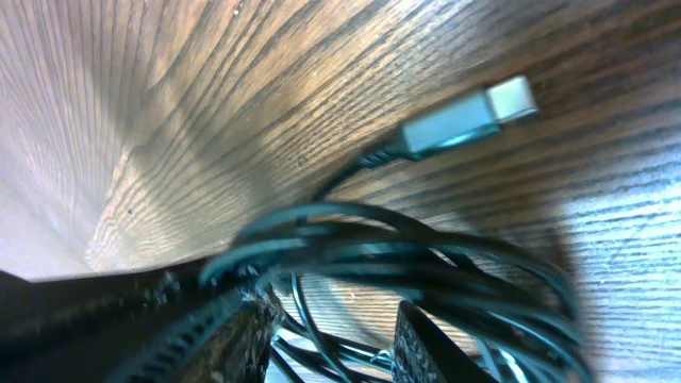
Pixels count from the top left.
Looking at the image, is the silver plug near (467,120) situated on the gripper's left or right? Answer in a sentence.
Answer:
Relative to the end effector, the silver plug near (467,120) falls on the right.
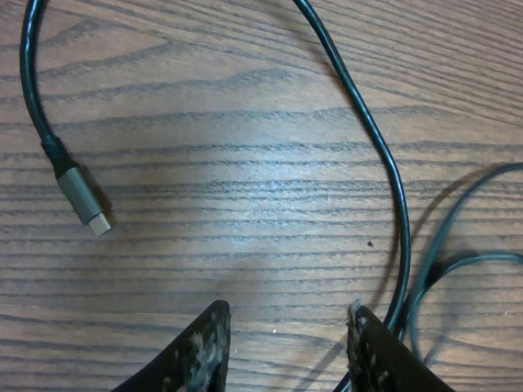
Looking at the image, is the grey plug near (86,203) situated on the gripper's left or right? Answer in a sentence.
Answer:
Relative to the end effector, the grey plug near (86,203) falls on the left.
